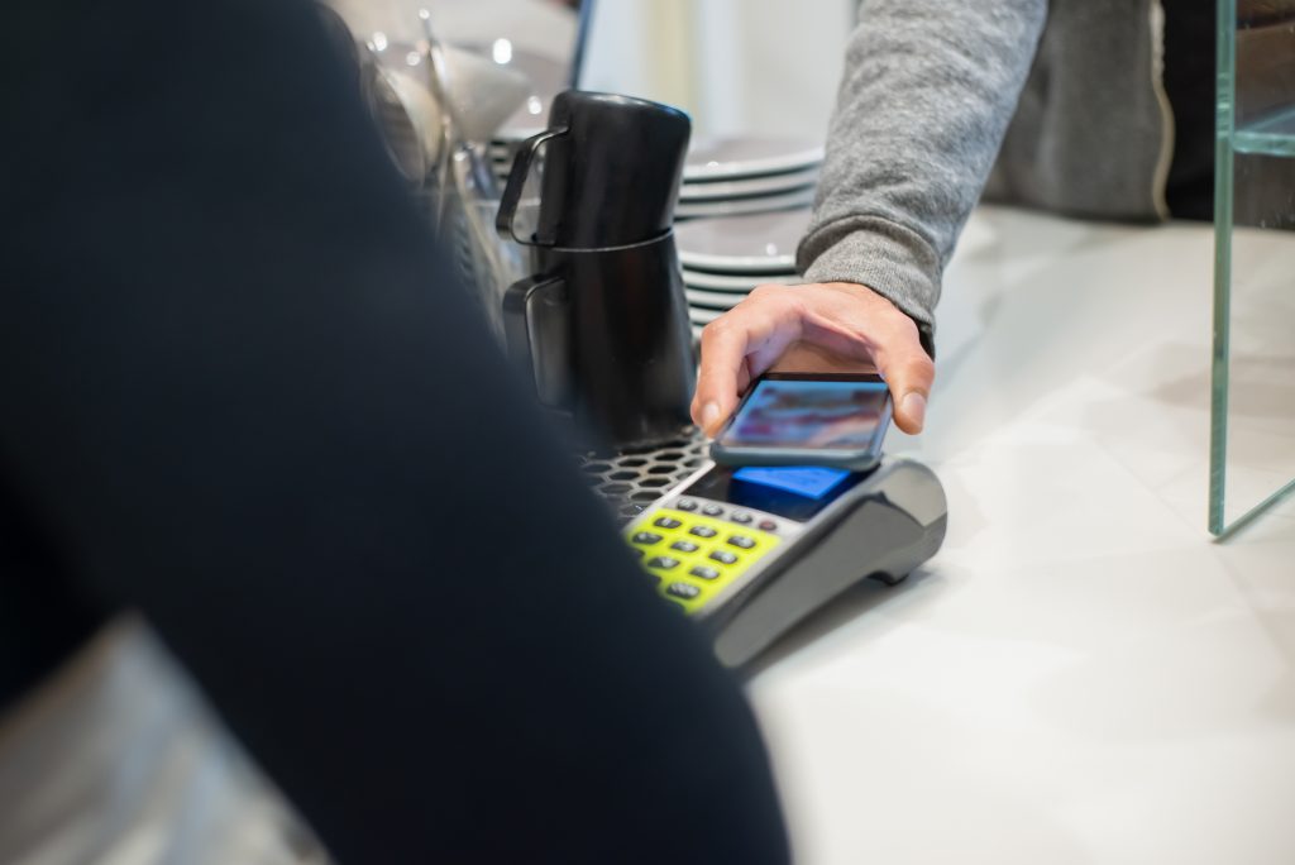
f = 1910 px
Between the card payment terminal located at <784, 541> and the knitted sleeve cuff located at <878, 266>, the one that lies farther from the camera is the knitted sleeve cuff.
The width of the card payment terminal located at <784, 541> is 2.7 inches.
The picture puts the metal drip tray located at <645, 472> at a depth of 39.2 inches.
